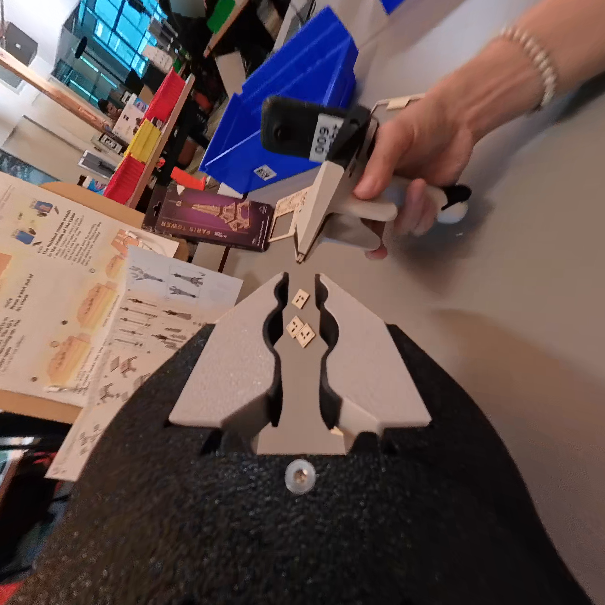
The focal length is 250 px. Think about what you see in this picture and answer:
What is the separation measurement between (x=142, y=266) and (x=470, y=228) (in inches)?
16.39

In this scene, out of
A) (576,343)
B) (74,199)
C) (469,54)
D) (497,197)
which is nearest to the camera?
(576,343)

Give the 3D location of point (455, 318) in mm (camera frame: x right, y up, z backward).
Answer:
(131, -14, -217)

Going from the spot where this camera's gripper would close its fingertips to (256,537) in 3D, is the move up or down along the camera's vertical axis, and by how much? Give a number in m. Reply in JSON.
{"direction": "down", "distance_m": 0.054}

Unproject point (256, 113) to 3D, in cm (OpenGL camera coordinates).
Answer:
(-10.7, 44.4, -59.5)

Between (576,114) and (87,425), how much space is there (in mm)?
645

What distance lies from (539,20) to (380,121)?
0.212 m

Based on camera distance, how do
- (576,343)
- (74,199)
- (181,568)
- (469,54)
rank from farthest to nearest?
(74,199) > (469,54) > (576,343) > (181,568)

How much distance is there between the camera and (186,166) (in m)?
4.153

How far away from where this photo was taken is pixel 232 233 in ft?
1.445

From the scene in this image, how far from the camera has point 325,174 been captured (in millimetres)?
163

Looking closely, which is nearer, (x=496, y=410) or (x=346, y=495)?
(x=346, y=495)

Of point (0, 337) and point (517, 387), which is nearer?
point (517, 387)

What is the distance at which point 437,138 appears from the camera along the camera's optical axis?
7.55 inches

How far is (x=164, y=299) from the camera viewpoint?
0.411m

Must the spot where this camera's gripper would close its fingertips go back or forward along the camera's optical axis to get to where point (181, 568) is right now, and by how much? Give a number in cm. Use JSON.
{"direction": "back", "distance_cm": 11.3}

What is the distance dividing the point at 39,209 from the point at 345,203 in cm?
48.7

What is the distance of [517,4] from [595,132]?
0.223 m

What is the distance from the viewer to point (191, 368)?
78mm

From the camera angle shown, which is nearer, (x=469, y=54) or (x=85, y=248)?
(x=469, y=54)

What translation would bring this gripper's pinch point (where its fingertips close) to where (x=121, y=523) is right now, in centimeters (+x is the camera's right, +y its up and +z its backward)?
(-3.1, -5.3, 10.9)

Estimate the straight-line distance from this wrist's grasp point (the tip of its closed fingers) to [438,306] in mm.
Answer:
146

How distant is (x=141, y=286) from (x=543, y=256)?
18.83 inches

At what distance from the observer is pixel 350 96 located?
17.54 inches

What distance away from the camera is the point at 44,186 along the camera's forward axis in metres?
0.388

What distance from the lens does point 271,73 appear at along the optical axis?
507 millimetres

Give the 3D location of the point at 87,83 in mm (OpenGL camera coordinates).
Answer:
(-4163, 4236, -4906)
